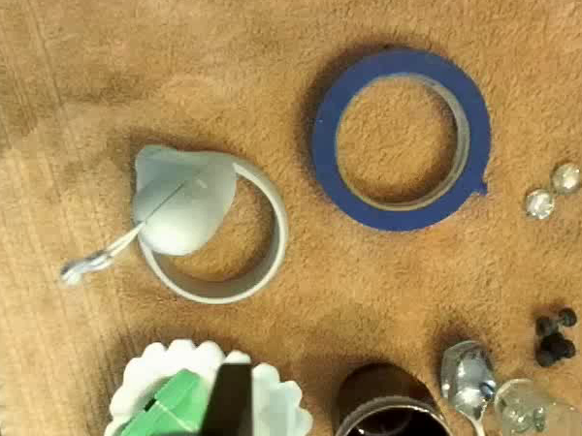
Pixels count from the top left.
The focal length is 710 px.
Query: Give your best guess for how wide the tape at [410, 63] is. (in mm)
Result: 105 millimeters.
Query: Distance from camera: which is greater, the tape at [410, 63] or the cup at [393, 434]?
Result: The cup.
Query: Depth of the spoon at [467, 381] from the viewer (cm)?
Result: 46.9 centimeters.
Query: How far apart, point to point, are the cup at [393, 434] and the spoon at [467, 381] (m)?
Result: 0.066 meters.
